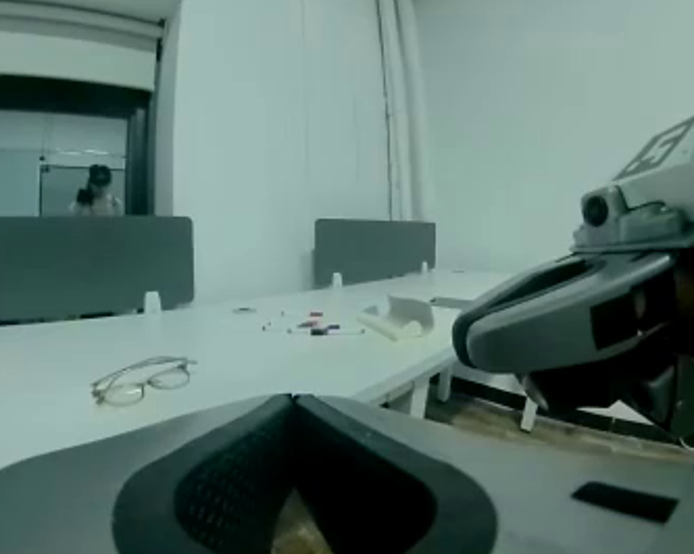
Pixel column 457, row 101 sits 1.59 meters from the camera.
The photo places pixel column 567, row 111 at a depth of 1.27 meters.
The distance between the lens and pixel column 436, row 36 is 1.58 meters.
